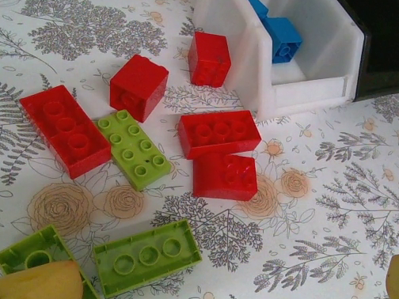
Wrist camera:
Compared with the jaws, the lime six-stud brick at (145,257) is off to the left.
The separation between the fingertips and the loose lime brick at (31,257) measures 13.7 centimetres.
